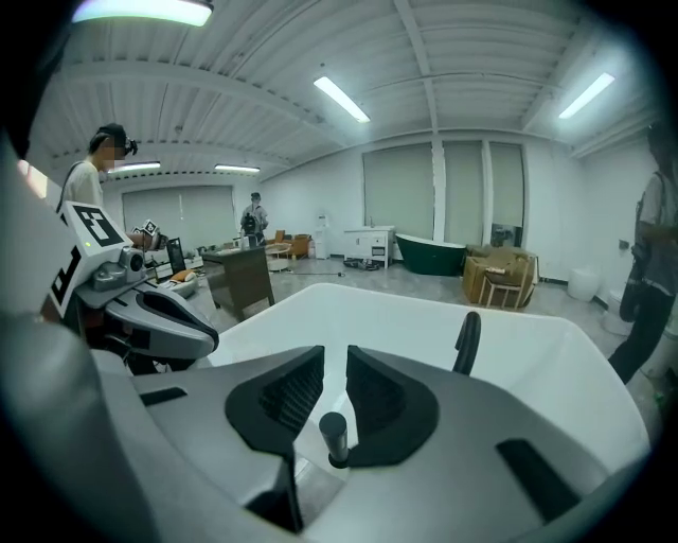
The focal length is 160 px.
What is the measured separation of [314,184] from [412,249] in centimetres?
334.7

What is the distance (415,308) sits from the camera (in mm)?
757

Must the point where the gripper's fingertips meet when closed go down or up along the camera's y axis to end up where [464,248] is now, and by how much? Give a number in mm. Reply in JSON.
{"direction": "up", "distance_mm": 419}

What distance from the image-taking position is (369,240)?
3.353 meters

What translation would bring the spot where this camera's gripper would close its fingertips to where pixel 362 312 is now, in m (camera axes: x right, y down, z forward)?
(0.150, 0.197, 0.805)

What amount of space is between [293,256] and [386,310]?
406.3 centimetres

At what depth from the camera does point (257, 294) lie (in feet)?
5.695

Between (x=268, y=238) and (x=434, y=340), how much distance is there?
6.562m

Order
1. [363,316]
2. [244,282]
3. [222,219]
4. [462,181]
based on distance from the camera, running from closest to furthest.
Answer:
[363,316] < [244,282] < [462,181] < [222,219]

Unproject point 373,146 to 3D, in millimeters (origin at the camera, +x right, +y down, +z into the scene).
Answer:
(824, -2870, 3194)

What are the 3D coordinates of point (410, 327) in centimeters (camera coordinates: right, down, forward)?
(37.8, 30.3, 77.4)

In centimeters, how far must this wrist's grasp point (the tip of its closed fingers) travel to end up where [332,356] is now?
101.3

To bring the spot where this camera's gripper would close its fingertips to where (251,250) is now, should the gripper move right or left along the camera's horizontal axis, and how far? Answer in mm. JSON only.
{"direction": "left", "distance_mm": 906}

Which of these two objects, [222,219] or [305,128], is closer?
[305,128]

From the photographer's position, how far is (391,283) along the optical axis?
2545 millimetres

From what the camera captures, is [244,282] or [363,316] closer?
[363,316]

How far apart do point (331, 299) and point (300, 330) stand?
0.870ft

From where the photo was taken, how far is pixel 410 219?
334.3 centimetres

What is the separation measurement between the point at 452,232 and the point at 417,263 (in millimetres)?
1149

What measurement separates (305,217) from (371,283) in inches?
129.27

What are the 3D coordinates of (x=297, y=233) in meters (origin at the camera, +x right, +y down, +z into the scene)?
(-1.367, -1.181, 5.192)

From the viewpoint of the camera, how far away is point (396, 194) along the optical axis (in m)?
3.340

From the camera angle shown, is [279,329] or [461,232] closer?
[279,329]

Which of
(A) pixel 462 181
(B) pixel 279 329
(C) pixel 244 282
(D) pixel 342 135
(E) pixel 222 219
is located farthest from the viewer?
(E) pixel 222 219

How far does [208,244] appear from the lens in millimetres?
4757

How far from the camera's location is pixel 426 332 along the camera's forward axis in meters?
0.733

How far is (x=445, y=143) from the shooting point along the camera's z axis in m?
2.447
